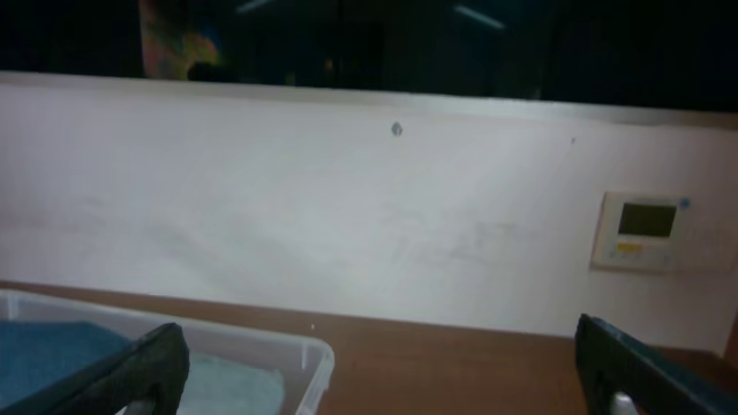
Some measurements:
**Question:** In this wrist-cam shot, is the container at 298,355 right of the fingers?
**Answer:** no

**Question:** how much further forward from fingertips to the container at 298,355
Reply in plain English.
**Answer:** 18.8 centimeters or so.

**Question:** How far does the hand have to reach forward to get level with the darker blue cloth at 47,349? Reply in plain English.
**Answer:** The darker blue cloth at 47,349: 16.3 centimeters.

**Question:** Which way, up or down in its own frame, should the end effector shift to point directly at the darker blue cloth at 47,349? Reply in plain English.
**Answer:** Shift down.

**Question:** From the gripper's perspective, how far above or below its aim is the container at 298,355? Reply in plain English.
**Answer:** Target offset 20.2 centimeters down.

